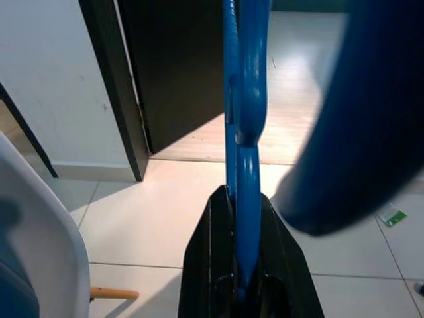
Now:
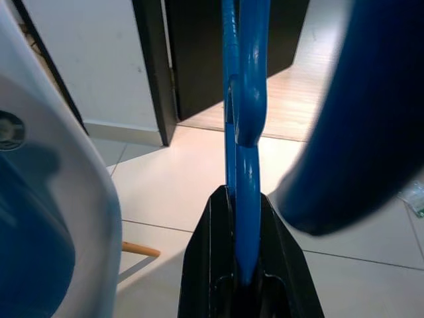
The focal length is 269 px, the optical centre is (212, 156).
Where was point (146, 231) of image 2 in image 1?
[122, 272]
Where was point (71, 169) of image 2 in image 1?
[32, 218]
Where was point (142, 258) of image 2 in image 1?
[119, 302]
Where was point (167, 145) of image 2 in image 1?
[141, 180]
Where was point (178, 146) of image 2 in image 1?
[152, 180]
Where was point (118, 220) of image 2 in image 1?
[87, 265]
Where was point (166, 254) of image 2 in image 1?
[146, 294]
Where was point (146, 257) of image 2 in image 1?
[124, 301]
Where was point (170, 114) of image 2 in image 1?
[141, 149]
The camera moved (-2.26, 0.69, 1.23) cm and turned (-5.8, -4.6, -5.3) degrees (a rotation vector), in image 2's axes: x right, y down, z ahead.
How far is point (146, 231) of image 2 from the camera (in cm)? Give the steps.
Match in image 1: (122, 272)
Lens distortion: small
Without the rotation = (122, 272) rotated by (5.8, 4.6, 5.3) degrees = (140, 231)
Disparity in x = 140 - 146 = -6 px, too small to triangulate
Depth by eye ~ 88.9 cm
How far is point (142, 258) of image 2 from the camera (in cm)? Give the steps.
Match in image 1: (119, 302)
Lens distortion: small
Without the rotation = (119, 302) rotated by (5.8, 4.6, 5.3) degrees = (135, 258)
Disparity in x = 135 - 142 = -7 px, too small to triangulate
Depth by eye ~ 84.3 cm
